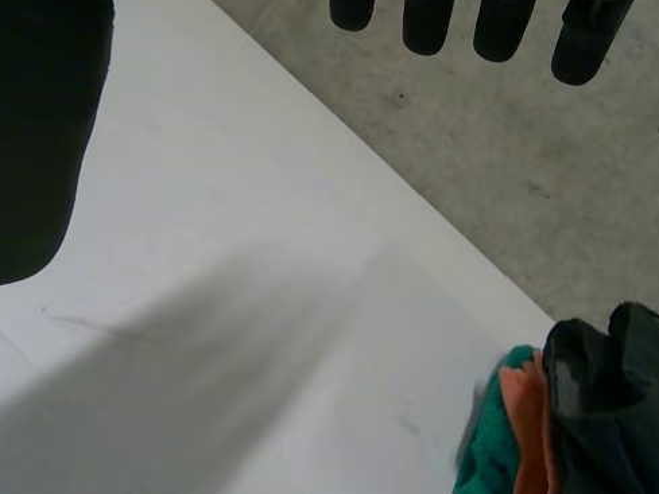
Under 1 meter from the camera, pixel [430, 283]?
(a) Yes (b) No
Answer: a
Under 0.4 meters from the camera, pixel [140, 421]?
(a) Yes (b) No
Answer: a
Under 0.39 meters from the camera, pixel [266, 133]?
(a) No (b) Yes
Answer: a
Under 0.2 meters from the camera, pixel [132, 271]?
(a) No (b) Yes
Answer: a
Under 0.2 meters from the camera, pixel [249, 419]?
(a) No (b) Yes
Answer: a
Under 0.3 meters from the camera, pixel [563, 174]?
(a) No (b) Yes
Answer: a
